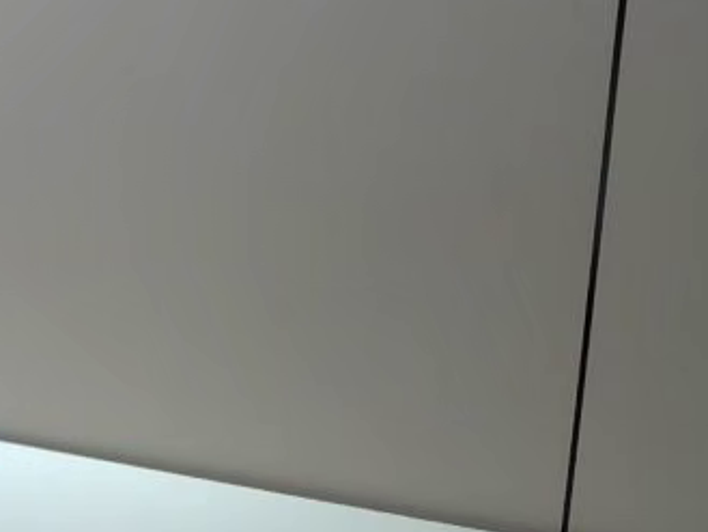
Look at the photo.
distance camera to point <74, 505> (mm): 596
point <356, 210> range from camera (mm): 544
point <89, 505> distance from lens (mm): 595
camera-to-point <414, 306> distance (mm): 547
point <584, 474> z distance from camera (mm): 535
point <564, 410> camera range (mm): 529
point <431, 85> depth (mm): 507
